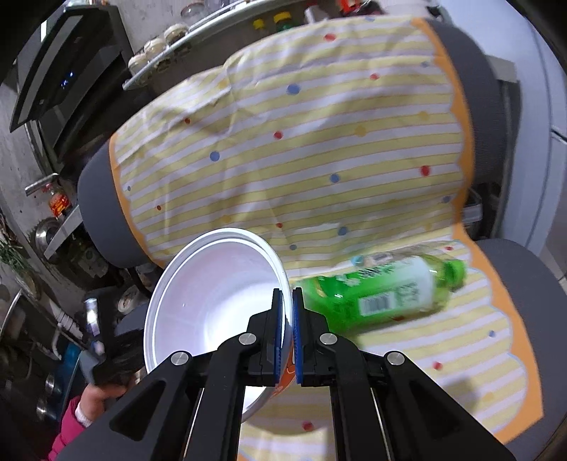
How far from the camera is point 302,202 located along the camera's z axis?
28.1 cm

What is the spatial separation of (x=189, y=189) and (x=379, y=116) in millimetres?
281

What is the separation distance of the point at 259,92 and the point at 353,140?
5.02 inches

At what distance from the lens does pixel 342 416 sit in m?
0.042

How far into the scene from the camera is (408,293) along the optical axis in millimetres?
191

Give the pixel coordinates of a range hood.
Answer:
[60,78]

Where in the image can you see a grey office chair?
(510, 283)

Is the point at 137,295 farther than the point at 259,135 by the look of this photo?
Yes

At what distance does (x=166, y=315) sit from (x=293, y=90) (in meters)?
0.274

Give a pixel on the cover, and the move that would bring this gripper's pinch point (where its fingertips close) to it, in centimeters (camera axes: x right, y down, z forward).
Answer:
(301, 149), offset (1.8, -14.6, 11.4)

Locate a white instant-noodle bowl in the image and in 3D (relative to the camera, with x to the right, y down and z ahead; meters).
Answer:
(212, 294), at (-0.061, 0.044, 0.173)

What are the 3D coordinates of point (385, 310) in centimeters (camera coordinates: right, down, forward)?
(10.0, 6.9, 19.5)

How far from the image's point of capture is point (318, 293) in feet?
0.682

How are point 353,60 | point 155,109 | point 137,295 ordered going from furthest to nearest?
point 137,295 > point 155,109 > point 353,60

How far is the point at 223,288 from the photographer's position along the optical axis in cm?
17.0

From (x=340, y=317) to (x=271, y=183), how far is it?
180 millimetres

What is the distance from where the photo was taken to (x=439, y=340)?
176mm

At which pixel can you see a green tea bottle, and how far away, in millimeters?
(382, 294), 196 millimeters

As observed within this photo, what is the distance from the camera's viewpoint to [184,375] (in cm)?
5.7

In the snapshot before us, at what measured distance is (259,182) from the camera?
0.277 meters

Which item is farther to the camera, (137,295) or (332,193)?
(137,295)

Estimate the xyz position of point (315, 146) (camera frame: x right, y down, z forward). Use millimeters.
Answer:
(35, -112, 239)
